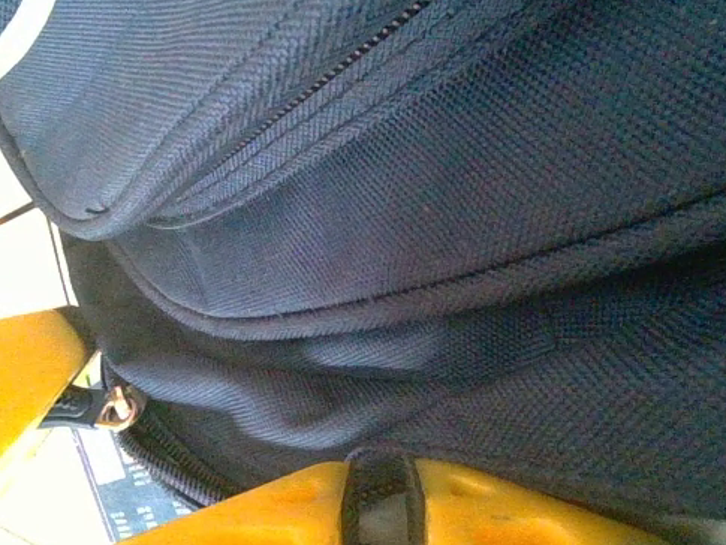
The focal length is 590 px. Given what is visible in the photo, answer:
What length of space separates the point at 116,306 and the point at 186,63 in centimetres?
9.6

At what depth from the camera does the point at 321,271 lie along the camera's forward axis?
98mm

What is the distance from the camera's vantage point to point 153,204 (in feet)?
0.353

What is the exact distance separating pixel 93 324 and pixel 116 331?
0.011 metres

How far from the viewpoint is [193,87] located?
8.4 centimetres

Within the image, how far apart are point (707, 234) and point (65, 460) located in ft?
1.132

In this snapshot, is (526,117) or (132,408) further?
(132,408)

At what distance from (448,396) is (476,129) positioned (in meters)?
0.040

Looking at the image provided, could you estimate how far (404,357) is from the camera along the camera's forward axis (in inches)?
3.65

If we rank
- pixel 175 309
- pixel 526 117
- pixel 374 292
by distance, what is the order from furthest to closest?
pixel 175 309 → pixel 374 292 → pixel 526 117

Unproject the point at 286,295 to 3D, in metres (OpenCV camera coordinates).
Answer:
(-0.014, 0.004, 0.106)

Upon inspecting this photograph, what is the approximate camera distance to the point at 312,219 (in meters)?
0.096

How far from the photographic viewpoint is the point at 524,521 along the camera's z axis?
0.227ft

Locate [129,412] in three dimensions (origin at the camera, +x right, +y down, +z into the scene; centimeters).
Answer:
(-5.7, 3.4, 14.5)

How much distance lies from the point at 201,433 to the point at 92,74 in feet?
0.270

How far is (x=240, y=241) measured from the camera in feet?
0.378

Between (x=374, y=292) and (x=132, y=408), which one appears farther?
(x=132, y=408)

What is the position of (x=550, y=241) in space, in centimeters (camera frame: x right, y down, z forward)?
(2.1, -0.3, 6.7)

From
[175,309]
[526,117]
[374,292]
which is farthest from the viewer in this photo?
[175,309]

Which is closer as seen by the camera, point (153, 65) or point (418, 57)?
point (418, 57)

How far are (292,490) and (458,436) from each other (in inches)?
0.95

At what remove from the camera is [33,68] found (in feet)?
0.442

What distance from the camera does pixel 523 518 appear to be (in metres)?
0.070
